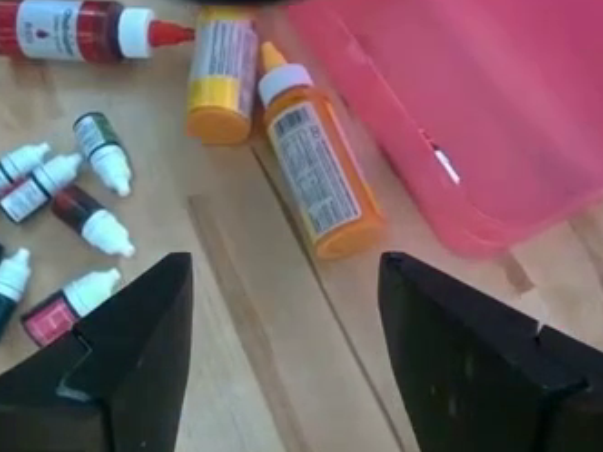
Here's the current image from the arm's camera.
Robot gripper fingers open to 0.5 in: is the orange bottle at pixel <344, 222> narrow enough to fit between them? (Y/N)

N.

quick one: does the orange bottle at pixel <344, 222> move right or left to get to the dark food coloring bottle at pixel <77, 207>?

left

